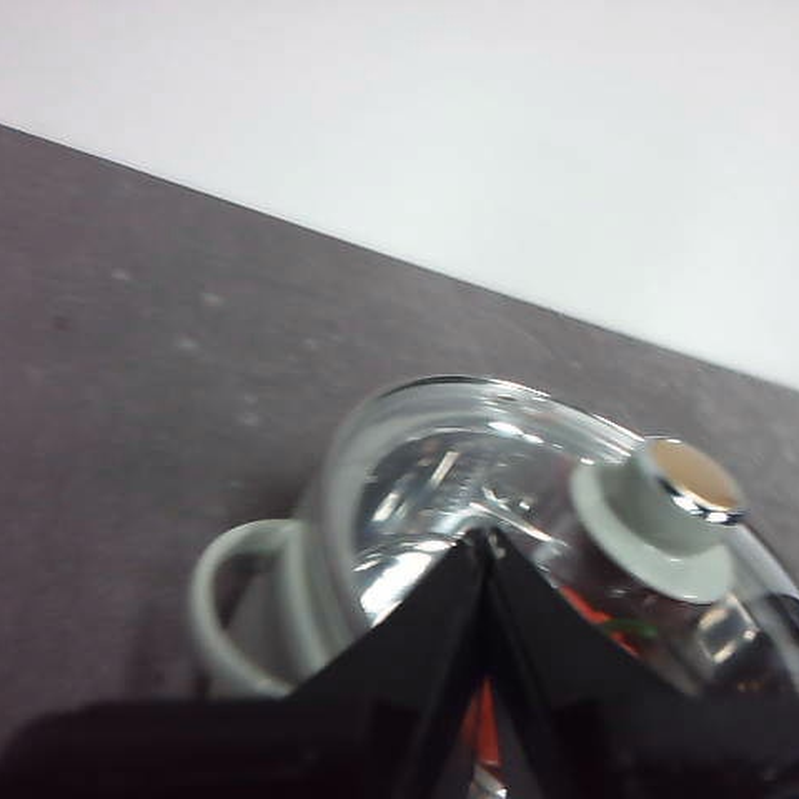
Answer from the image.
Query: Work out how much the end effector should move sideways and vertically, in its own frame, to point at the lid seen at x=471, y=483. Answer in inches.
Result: 0.2 to the left, 3.8 down
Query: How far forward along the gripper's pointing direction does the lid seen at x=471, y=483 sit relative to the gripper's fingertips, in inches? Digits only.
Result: 8.7
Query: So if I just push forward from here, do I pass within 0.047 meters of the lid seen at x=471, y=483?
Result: no
